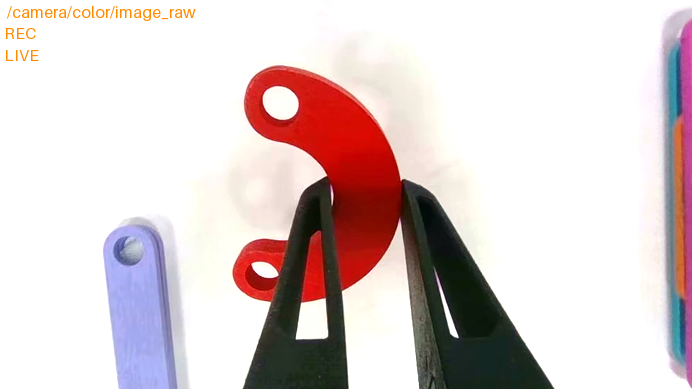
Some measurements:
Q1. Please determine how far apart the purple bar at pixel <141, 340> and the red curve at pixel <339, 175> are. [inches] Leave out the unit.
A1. 3.7

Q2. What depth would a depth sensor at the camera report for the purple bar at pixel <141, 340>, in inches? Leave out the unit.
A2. 6.0

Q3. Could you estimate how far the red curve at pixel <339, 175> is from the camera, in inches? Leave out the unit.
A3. 4.9

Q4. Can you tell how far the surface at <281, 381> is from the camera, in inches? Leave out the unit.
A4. 2.8

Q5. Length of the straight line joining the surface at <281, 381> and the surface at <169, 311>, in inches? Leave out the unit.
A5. 4.1

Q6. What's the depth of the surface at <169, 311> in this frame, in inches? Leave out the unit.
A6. 6.3

